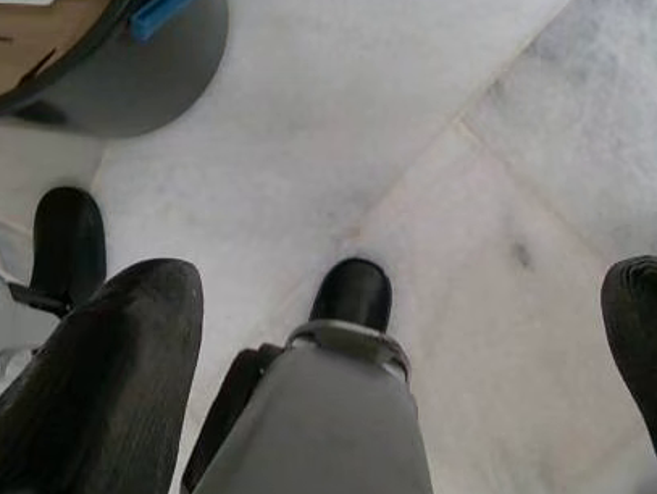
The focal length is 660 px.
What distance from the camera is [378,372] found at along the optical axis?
0.293 metres

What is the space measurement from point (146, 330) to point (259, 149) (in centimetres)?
56.7

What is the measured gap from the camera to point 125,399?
67mm

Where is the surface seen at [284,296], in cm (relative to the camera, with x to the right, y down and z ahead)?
(-4.6, 4.9, 64.4)

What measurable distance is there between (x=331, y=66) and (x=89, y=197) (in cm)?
27.4

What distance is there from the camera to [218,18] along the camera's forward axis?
587mm

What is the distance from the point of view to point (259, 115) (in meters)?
0.628

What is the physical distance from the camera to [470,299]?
0.626 m

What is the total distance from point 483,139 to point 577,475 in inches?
13.04

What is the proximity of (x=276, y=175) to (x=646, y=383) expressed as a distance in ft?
1.828

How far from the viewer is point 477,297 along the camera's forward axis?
0.625 metres

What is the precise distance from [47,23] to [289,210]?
276 mm

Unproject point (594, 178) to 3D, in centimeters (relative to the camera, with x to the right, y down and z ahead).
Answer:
(24.6, -6.4, 60.9)

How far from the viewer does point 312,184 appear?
2.068ft

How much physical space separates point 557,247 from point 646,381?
552mm

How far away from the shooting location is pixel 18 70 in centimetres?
42.1

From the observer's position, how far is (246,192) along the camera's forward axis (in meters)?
0.637

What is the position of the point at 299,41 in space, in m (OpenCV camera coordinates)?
(-0.030, -0.199, 0.619)
